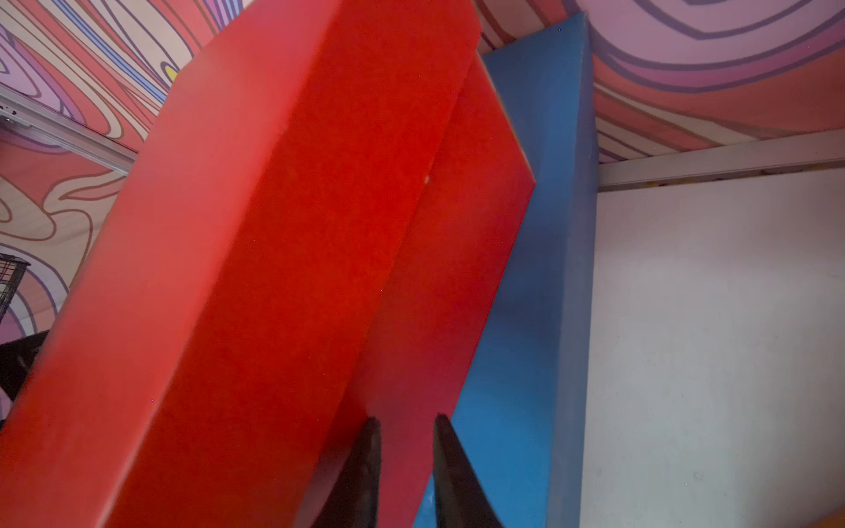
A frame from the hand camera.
the blue shoebox at (539, 274) is the destination; in depth from the camera, the red shoebox at (251, 251) goes farther
Which way the red shoebox at (251, 251) moves to reach the blue shoebox at (539, 274), left or right in the image: right.
